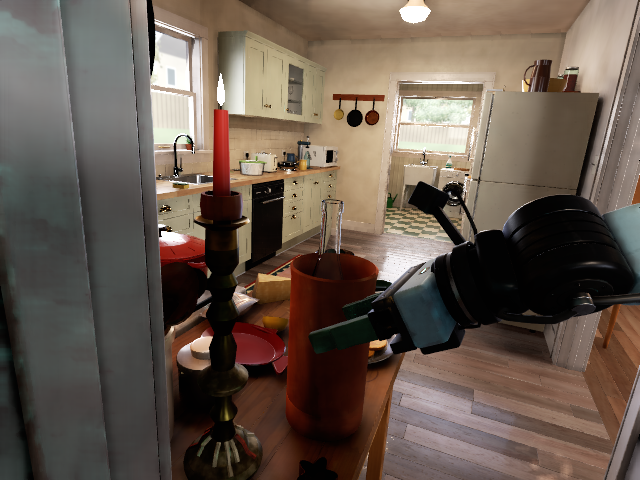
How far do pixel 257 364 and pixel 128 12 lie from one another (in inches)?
23.24

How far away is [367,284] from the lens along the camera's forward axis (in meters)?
0.508

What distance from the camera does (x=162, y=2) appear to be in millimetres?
2971

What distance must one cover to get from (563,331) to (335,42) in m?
4.442

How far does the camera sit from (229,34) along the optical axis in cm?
354.3

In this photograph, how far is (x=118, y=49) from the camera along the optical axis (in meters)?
0.222

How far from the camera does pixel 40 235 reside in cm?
18.8

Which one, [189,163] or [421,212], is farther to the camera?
[421,212]

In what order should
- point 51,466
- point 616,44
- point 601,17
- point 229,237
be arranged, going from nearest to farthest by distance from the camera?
point 51,466
point 229,237
point 616,44
point 601,17

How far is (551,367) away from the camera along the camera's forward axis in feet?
7.960

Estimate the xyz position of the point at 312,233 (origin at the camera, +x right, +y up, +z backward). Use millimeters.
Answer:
(-101, 87, -5163)

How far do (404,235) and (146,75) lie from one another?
17.892 feet

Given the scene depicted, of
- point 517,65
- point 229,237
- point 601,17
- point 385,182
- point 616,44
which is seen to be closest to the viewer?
point 229,237

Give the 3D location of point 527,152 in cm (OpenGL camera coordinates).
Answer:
(139.9, 59.0, -259.1)

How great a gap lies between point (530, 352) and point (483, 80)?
3.361 m

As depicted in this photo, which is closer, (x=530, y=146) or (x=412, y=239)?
(x=530, y=146)

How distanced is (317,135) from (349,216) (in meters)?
1.257

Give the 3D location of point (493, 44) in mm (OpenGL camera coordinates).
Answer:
(2019, 2276, -4473)

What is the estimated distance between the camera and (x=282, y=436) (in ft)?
1.851

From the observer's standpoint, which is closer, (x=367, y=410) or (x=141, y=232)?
(x=141, y=232)

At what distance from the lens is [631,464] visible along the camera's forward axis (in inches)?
52.07

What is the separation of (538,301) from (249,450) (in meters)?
0.415

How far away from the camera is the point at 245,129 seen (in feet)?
13.949
